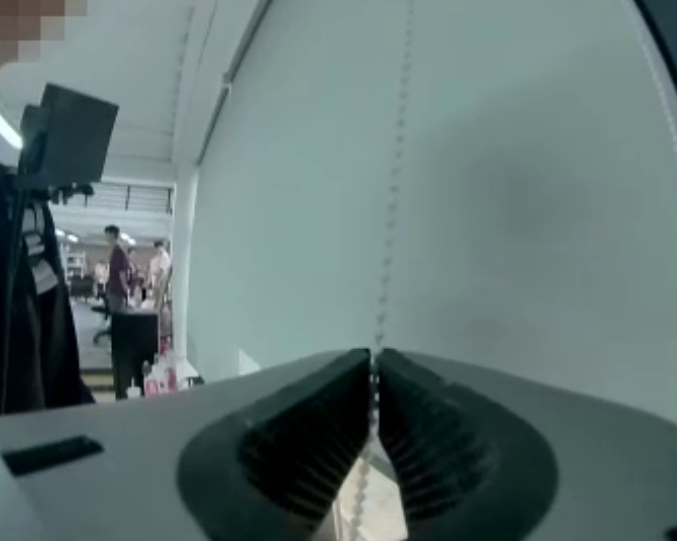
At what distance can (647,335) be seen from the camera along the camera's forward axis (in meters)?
0.195

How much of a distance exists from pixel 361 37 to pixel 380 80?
140 mm

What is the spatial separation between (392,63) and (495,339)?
459mm

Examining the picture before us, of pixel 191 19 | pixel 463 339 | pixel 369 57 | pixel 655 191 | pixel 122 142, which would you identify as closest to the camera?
pixel 655 191

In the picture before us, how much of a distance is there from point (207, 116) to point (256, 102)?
1.305m

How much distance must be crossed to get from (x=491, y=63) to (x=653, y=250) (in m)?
0.276

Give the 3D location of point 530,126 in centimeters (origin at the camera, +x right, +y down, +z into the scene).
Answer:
(20.6, -14.8, 26.5)

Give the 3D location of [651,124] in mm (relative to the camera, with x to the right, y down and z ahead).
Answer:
(269, -112, 163)

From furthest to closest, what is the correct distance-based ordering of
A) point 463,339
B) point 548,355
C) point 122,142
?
1. point 122,142
2. point 463,339
3. point 548,355

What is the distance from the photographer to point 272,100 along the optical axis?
3.132 feet

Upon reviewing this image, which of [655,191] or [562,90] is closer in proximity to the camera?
[655,191]

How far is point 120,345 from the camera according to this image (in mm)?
2267

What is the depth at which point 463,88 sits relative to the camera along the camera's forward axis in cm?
32.8

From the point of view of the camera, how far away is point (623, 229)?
0.672ft

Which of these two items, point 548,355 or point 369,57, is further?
point 369,57

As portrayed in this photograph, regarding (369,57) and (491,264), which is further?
(369,57)

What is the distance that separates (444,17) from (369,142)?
0.247m

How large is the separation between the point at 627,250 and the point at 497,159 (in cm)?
17.1

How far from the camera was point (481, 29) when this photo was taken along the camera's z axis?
285 mm

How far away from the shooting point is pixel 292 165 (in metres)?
0.810

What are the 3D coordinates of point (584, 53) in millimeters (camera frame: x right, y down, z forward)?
(242, -204, 194)

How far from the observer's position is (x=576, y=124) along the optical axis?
0.728 ft

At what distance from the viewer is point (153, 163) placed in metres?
3.714
